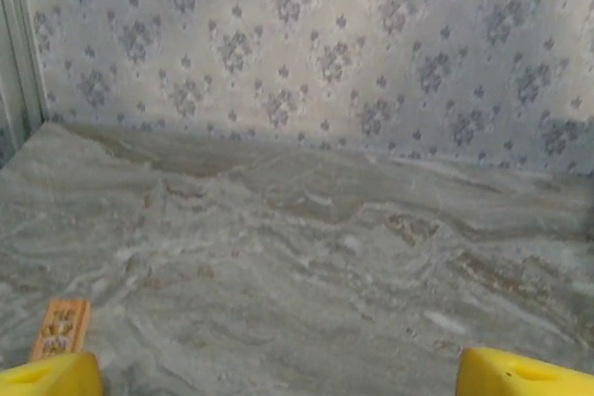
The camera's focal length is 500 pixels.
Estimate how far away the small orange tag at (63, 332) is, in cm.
34.8
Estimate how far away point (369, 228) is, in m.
0.491
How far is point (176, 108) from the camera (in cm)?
62.9
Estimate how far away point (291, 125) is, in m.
0.629
